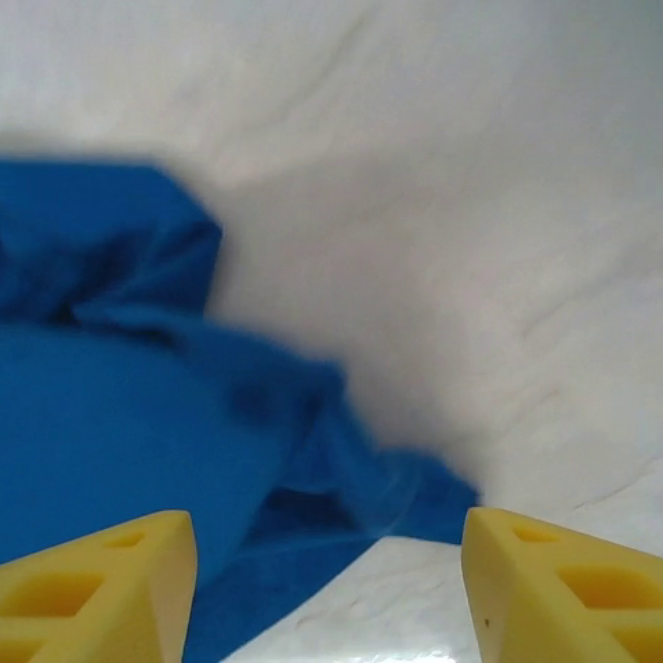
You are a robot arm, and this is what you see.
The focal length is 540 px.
**Question:** Gripper aimed at the blue cloth at x=65, y=399, within 40 mm? Answer yes or no.
**Answer:** No

**Question:** Forward gap along the approach axis between gripper tips and the blue cloth at x=65, y=399? Use a full sentence.
**Answer:** To be level with the blue cloth at x=65, y=399, the gripper must still advance 101 mm.

